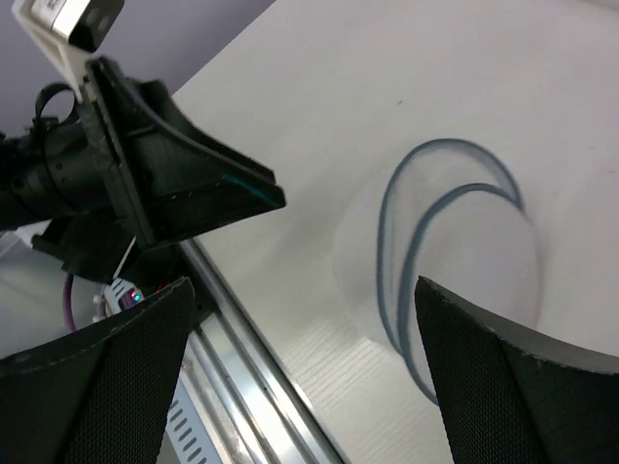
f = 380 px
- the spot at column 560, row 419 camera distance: 2.5 inches
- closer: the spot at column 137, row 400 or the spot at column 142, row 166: the spot at column 137, row 400
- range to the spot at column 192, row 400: 15.6 inches
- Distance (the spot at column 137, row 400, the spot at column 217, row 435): 12.5 inches
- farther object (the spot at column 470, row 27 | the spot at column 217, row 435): the spot at column 470, row 27
